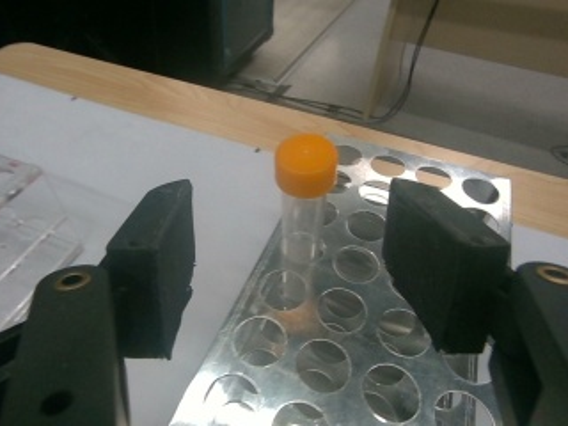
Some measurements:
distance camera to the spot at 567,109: 1775 mm
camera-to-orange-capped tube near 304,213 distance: 138 mm
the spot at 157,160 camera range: 314 mm
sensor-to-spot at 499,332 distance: 75 mm
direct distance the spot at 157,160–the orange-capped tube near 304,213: 213 mm
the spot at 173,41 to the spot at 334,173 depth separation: 1248 mm
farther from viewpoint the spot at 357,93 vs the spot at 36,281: the spot at 357,93
